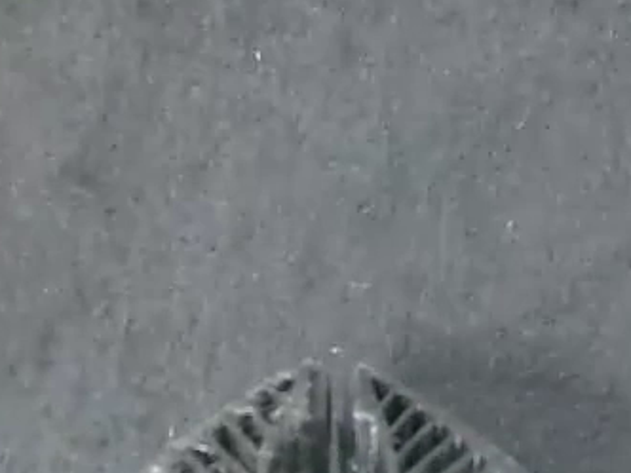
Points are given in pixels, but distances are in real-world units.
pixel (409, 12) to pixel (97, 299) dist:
6.9 cm
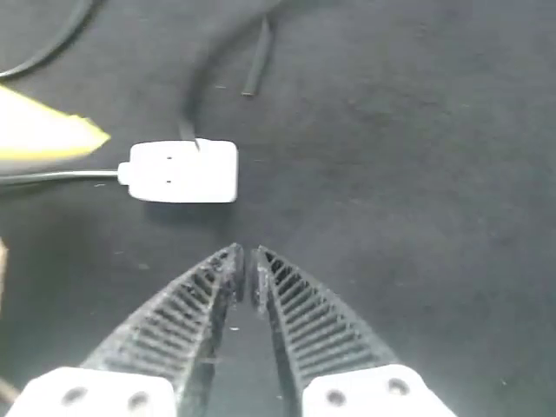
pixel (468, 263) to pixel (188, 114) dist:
17.1 cm
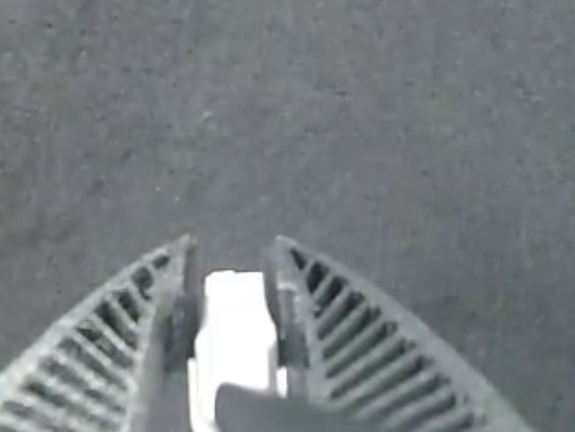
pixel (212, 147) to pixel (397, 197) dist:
5.0 cm
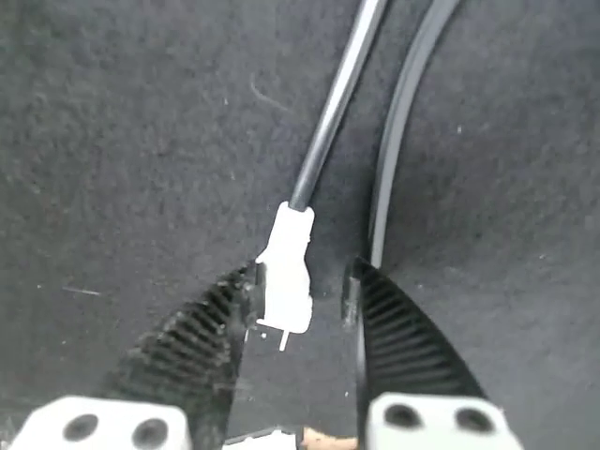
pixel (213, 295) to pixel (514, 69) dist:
8.7 cm
